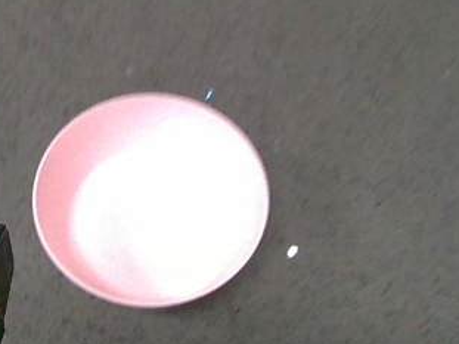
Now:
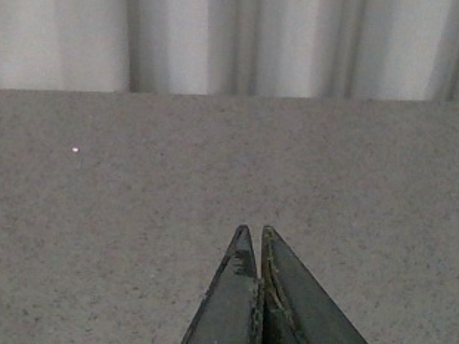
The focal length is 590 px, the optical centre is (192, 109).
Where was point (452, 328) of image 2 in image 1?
out of view
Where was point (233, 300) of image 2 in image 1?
on the gripper
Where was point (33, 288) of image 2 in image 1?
[76, 85]
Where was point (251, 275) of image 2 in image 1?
on the gripper
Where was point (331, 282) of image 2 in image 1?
[410, 136]
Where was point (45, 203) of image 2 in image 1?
out of view
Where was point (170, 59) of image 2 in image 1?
out of view
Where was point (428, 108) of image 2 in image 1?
out of view
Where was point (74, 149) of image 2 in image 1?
out of view
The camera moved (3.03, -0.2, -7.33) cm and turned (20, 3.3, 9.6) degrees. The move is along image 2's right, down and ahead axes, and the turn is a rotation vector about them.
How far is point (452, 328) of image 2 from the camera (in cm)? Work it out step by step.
In image 1: out of view, so can't triangulate
Estimated depth ≈ 41.4 cm
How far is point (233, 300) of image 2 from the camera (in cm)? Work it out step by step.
In image 1: it moves with the camera, so can't triangulate
Estimated depth ≈ 8.0 cm
